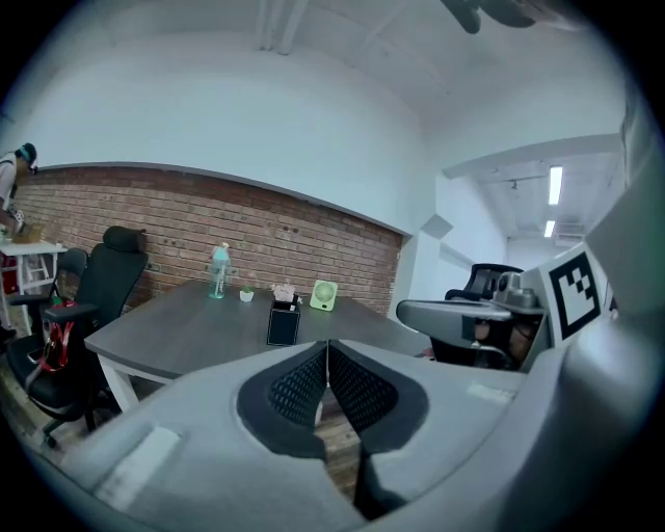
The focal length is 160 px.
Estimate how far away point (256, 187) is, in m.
0.961
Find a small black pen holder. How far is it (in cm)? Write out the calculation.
Position in the image: (283, 325)
Endpoints: (269, 318), (298, 322)
Apparent size = sqrt((298 - 269)^2 + (322 - 318)^2) = 29 px
Real size ≈ 8.8 cm
Distance from the camera = focal length * real size / apparent size = 160 * 8.8 / 29 = 48.6 cm
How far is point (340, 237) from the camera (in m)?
1.258
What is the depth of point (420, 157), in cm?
143.1
